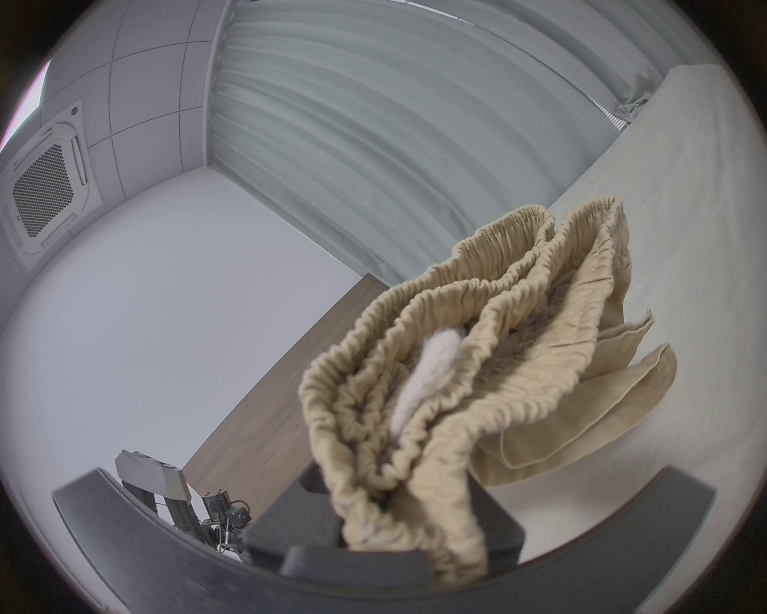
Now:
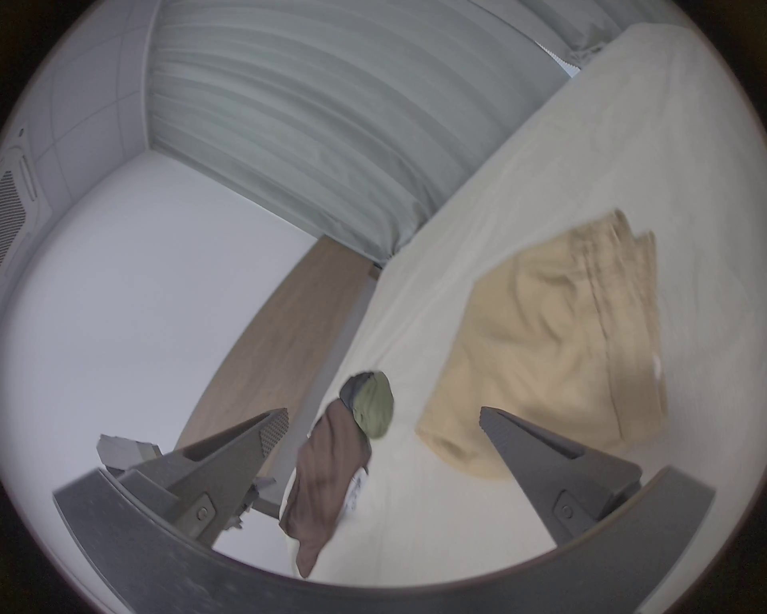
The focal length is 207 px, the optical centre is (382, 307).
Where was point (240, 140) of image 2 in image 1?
[297, 172]
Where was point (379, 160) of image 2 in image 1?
[431, 209]
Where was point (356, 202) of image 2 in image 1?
[404, 246]
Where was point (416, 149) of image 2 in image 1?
[469, 200]
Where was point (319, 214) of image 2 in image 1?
[366, 253]
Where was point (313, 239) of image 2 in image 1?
[357, 276]
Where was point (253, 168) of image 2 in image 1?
[307, 201]
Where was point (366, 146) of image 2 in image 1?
[419, 194]
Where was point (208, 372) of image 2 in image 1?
[237, 394]
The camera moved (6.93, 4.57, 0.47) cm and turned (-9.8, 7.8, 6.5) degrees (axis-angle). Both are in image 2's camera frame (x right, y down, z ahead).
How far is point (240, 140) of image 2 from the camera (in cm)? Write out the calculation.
In image 1: (297, 172)
Lens distortion: too large to triangulate
Depth by eye ≈ 88.2 cm
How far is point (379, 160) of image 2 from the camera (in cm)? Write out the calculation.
In image 1: (431, 209)
Lens distortion: too large to triangulate
Depth by eye ≈ 88.4 cm
